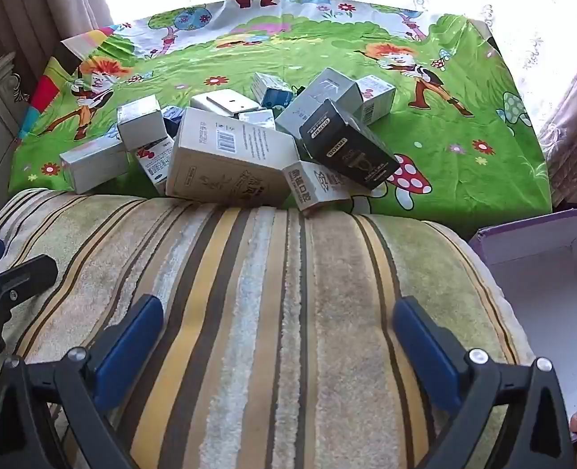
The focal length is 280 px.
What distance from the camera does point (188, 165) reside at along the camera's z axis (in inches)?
6.83

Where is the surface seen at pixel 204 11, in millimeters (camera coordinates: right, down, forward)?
(-212, -570, 508)

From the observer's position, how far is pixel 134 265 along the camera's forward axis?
127 millimetres

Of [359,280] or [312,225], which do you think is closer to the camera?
[359,280]

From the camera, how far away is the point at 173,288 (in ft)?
0.376

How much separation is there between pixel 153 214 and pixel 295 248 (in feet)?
0.347

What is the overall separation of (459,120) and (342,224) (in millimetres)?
300

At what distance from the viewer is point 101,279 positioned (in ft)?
0.385

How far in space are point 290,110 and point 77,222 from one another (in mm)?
219

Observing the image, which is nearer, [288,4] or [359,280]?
[359,280]

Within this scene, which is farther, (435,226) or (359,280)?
(435,226)

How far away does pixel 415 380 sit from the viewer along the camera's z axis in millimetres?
82

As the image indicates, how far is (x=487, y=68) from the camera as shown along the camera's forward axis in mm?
311

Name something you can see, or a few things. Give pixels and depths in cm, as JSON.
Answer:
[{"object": "grey cube box", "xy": [139, 122], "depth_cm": 21.3}, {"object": "big beige box", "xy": [229, 158], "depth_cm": 17.7}, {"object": "black box", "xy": [347, 145], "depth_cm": 19.4}]

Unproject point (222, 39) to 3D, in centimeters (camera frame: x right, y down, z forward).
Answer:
(-14.4, -43.2, 48.5)

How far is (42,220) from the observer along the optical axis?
0.511ft

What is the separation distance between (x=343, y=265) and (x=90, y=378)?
114 mm

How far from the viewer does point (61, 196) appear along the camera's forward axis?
0.198 m
